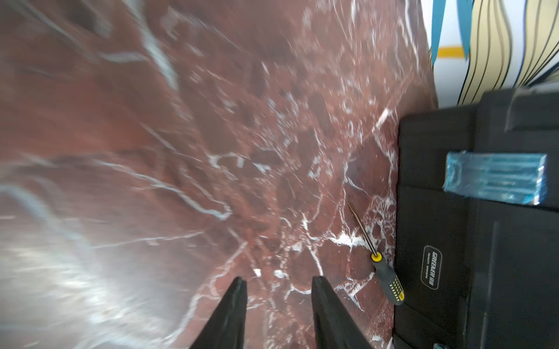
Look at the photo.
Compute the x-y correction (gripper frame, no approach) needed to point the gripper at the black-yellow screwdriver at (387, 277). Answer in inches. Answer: 6.1 inches right, 6.4 inches down
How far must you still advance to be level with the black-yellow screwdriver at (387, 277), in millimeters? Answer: Roughly 125 millimeters
